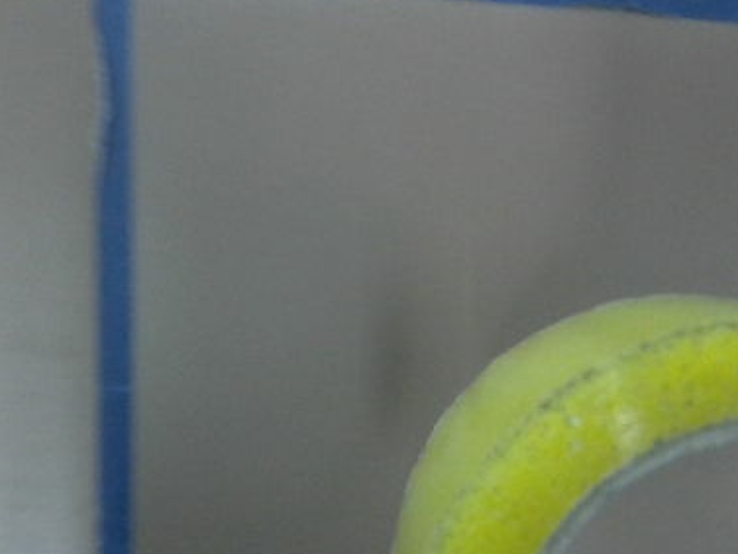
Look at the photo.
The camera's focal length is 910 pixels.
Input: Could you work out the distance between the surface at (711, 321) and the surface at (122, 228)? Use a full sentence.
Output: The direct distance between the surface at (711, 321) and the surface at (122, 228) works out to 193 millimetres.
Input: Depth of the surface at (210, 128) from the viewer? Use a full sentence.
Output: The depth of the surface at (210, 128) is 286 millimetres.
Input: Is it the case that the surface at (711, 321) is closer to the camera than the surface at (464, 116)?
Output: Yep
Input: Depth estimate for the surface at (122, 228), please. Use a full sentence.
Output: Relative to the camera, the surface at (122, 228) sits at a depth of 287 millimetres.
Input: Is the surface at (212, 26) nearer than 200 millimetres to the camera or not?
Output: Nope
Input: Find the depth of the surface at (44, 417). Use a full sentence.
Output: The camera is separated from the surface at (44, 417) by 291 millimetres.
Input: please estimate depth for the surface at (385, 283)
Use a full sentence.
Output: The estimated depth of the surface at (385, 283) from the camera is 292 millimetres.
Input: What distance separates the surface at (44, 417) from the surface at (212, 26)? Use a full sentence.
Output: Between the surface at (44, 417) and the surface at (212, 26), the distance is 135 millimetres.
